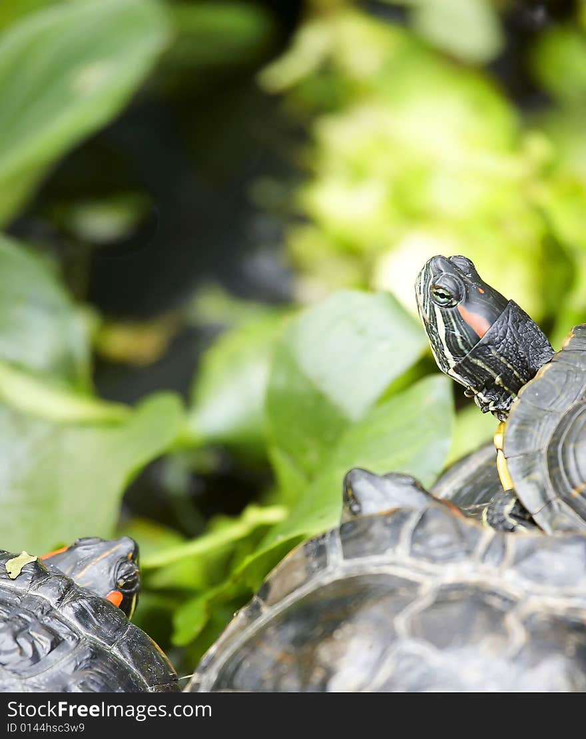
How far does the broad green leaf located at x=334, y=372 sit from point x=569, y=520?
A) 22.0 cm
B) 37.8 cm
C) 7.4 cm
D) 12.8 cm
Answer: D
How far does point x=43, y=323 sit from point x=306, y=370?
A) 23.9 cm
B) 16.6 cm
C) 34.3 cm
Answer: B
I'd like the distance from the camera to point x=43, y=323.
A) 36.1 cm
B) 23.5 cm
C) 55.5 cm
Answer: C
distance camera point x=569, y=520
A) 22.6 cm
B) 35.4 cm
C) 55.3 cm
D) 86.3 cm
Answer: B
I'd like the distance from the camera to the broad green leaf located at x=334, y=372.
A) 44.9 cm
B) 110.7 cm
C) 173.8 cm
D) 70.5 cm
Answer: A
